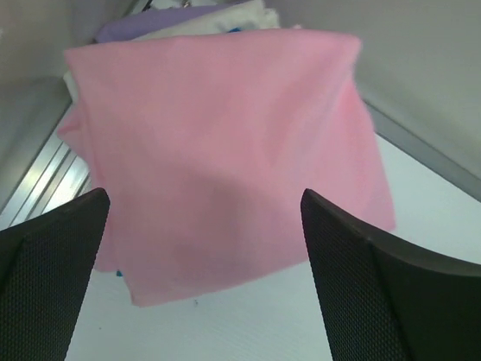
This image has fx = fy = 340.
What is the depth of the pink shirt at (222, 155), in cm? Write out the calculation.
Actual size ≈ 18.2 cm
Edge pixels: (198, 35), (248, 281)
Size in the image = √((248 − 198)² + (281 − 35)²) = 251 px
Distance from the camera = focal length × actual size / size in the image = 340 × 18.2 / 251 = 24.7 cm
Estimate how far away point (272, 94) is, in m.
0.24
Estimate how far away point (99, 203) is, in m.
0.14
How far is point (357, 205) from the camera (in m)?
0.26
